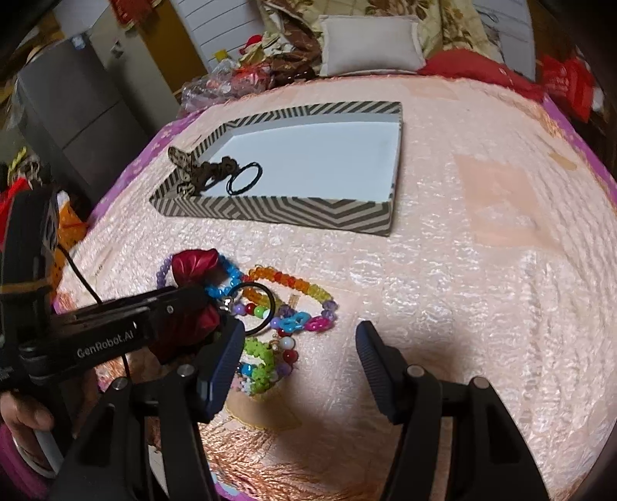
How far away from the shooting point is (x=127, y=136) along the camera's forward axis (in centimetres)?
103.5

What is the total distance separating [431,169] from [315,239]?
6.00 inches

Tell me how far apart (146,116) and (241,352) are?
6.504ft

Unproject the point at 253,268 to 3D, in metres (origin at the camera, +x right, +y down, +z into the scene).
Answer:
(-0.039, 0.005, 0.205)

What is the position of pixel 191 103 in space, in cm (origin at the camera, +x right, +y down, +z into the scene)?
(-44.2, -66.1, 73.9)

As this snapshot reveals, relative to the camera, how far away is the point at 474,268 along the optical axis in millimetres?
142

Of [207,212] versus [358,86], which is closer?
[207,212]

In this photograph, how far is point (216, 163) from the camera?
0.30m

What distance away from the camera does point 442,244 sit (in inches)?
6.41

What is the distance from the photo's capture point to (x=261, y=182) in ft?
0.91

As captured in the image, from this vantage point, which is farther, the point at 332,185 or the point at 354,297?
the point at 332,185

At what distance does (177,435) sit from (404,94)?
551 millimetres

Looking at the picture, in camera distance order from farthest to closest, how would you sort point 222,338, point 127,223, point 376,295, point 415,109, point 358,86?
point 358,86
point 127,223
point 415,109
point 376,295
point 222,338

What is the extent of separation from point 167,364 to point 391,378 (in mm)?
186

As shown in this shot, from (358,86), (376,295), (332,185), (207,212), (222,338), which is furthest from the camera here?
(358,86)

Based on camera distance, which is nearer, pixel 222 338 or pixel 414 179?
pixel 222 338

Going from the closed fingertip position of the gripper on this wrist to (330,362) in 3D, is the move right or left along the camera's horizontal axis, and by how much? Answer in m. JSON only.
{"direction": "right", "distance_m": 0.020}

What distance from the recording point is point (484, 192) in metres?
0.17

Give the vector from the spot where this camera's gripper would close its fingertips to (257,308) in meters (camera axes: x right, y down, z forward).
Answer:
(-0.032, -0.002, 0.046)

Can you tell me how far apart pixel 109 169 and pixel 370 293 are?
1548 mm

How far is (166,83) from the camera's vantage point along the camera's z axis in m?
1.01

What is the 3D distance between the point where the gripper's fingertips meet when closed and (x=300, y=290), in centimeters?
5.0

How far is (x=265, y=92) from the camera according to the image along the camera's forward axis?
1.935ft

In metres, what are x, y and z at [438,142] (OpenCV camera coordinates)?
(0.181, -0.156, 0.235)

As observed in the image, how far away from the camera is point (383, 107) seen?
266 mm

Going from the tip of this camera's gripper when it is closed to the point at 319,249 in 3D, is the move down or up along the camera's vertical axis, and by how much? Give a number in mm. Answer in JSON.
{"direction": "up", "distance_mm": 48}

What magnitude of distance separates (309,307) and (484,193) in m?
0.21
